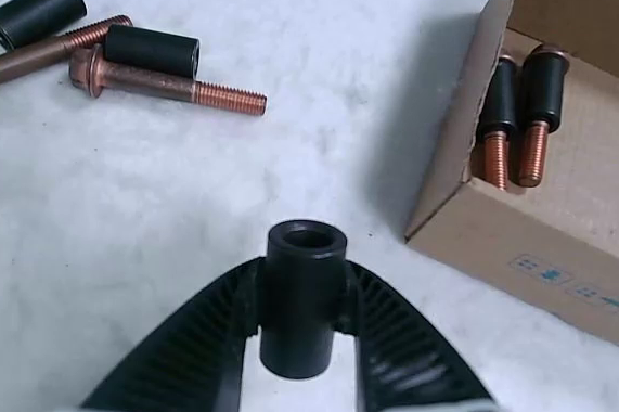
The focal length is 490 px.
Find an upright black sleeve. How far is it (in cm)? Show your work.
Location: (306, 308)
Opposite edges: (294, 378), (311, 221)
Span in pixels = √((311 − 294)² + (378 − 221)²) = 158 px
Real span ≈ 4.1 cm
Depth = focal length × real span / span in pixels = 490 × 4.1 / 158 = 12.7 cm
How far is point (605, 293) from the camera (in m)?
0.16
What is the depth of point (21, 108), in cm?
18.7
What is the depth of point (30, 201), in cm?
17.1
